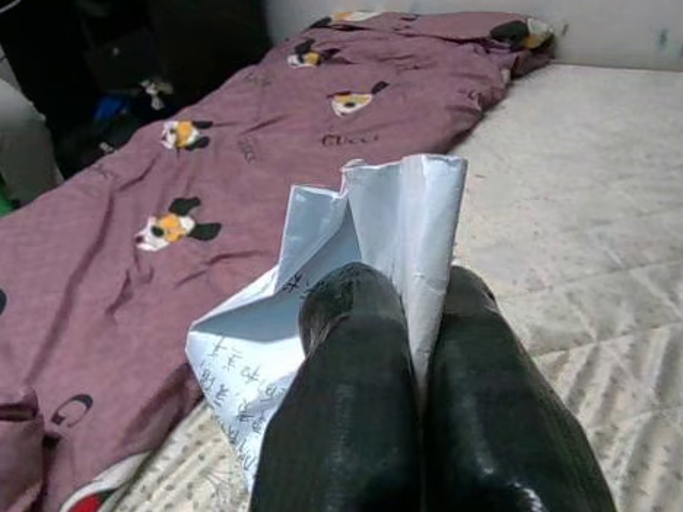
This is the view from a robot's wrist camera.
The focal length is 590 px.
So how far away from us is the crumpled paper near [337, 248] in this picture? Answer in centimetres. Around 12.6cm.
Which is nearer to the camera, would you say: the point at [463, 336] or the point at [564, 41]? The point at [463, 336] is nearer.
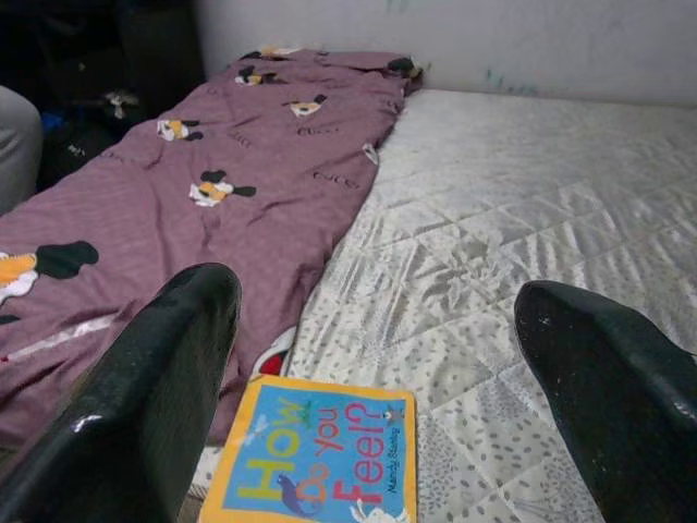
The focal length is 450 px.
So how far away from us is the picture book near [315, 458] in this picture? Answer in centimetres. Around 43.7cm.
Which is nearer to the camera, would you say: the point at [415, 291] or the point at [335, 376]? The point at [335, 376] is nearer.
